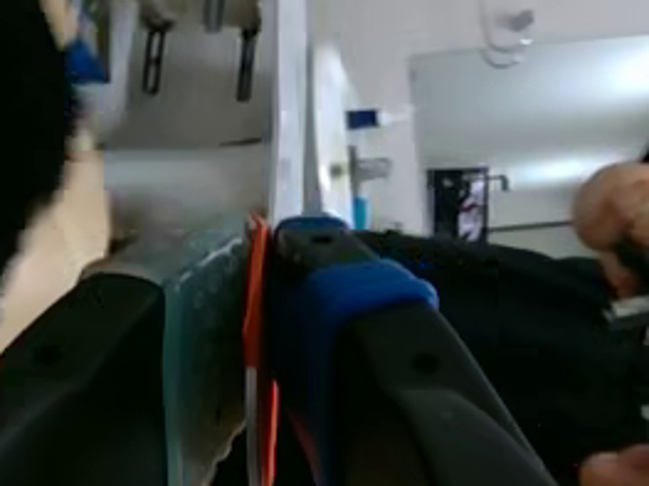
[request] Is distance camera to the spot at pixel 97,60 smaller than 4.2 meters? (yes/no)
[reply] yes
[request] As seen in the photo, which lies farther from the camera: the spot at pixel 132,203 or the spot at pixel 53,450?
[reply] spot at pixel 132,203
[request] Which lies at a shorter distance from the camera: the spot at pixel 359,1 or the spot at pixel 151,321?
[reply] spot at pixel 151,321
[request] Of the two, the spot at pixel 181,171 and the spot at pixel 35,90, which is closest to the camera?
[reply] spot at pixel 35,90
